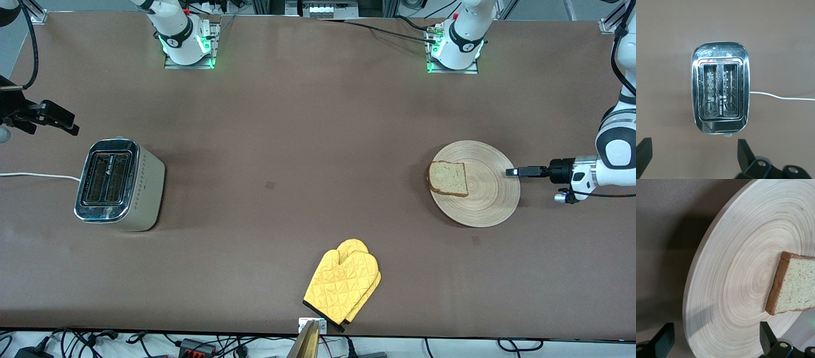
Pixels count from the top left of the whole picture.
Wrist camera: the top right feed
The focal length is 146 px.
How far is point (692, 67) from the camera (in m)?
0.383
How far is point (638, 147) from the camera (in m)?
0.128
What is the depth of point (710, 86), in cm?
40.7
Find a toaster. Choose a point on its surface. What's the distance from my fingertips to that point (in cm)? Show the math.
Where the fingertips would meet: at (696, 142), depth ≈ 16.4 cm
Toaster: at (720, 92), depth ≈ 38.9 cm
Ahead = object depth - fingertip depth = 38.9 - 16.4 = 22.5 cm
Right of the fingertips ≈ 4.9 cm
Down from the fingertips ≈ -5.1 cm
Distance = sqrt(ahead^2 + right^2 + down^2) = sqrt(22.5^2 + 4.9^2 + (-5.1)^2) = 23.6 cm
